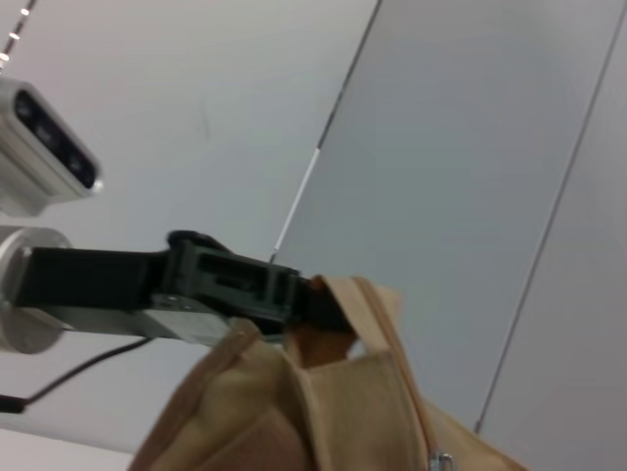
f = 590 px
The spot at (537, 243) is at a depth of 55.2 centimeters.
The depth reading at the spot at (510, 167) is 60.1 centimeters.
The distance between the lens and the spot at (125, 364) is 79.1 centimeters.
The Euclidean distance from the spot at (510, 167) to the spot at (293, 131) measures 34.8 centimeters.
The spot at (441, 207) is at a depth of 64.8 centimeters.
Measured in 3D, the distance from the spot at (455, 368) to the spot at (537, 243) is 14.0 centimeters.
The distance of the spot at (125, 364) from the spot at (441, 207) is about 46.1 centimeters.
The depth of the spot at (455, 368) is 57.0 centimeters.
